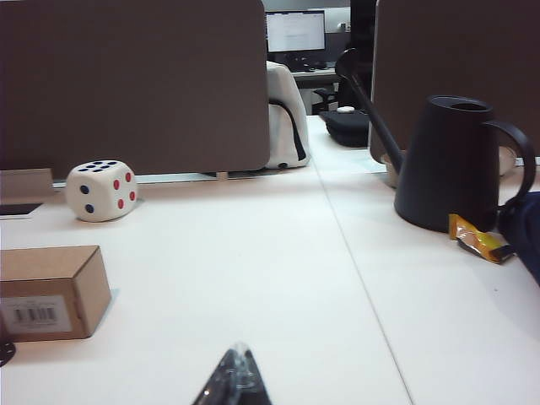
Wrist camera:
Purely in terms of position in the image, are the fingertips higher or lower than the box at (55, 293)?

Lower

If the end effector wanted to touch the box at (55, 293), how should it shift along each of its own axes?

Left: 0.194 meters / down: 0.171 meters / forward: 0.188 meters

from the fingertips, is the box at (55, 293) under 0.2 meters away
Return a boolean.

False

